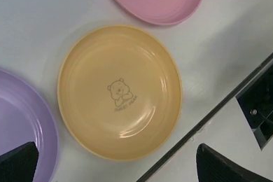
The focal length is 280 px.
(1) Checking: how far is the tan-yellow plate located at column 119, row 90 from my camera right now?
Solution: 42.0 cm
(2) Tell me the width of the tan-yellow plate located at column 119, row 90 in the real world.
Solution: 19.9 cm
